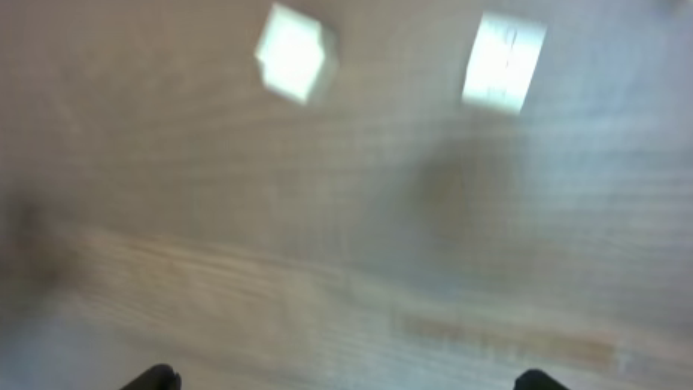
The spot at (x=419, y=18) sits 26 centimetres from the camera.
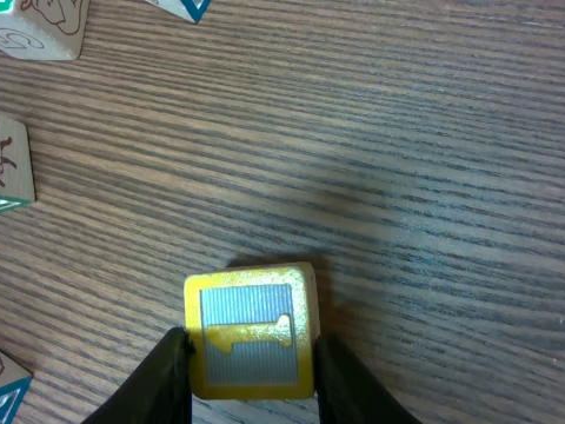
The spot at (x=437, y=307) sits 11 centimetres from the camera.
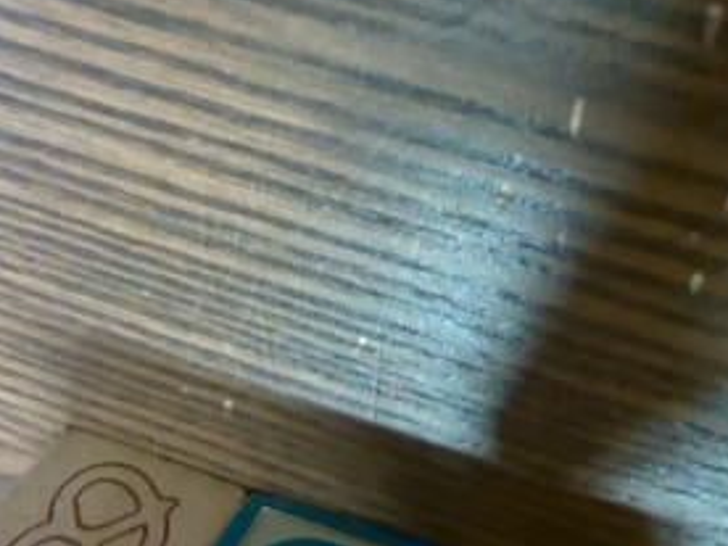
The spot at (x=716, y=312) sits 8 centimetres from the camera.
